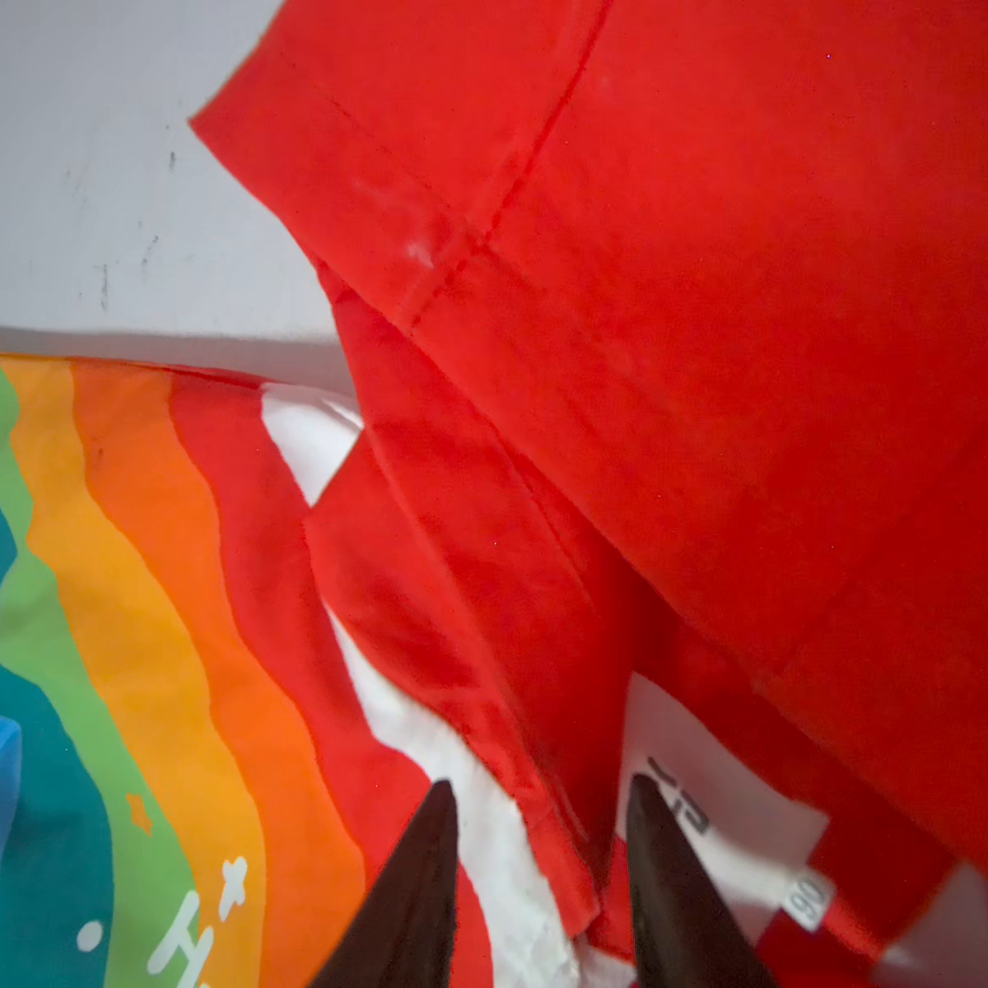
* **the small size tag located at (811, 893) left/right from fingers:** 0.044 m to the right
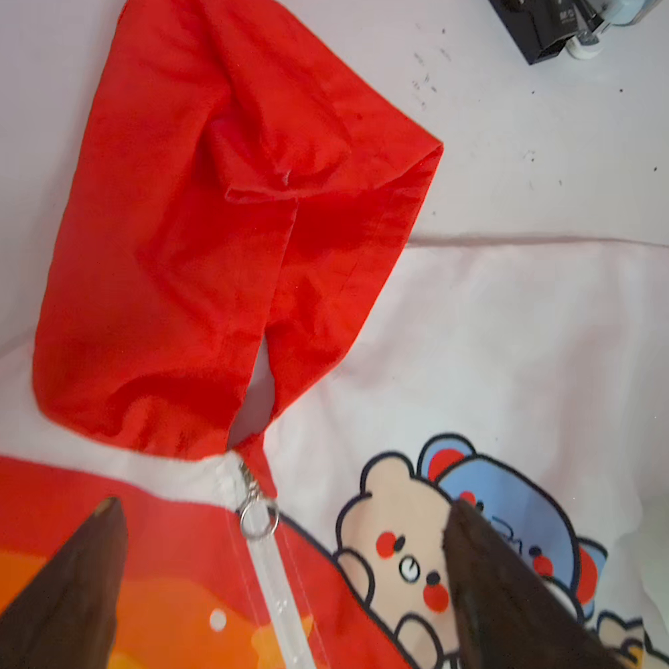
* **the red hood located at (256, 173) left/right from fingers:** 0.011 m to the left
